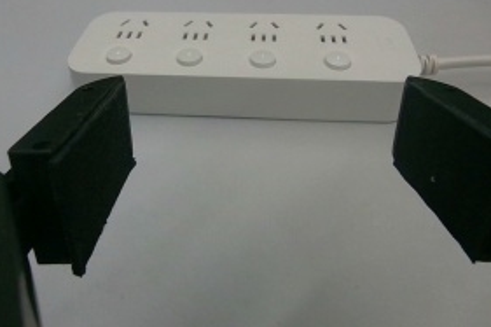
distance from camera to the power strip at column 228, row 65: 21.2 cm
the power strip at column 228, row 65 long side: 19.7 cm
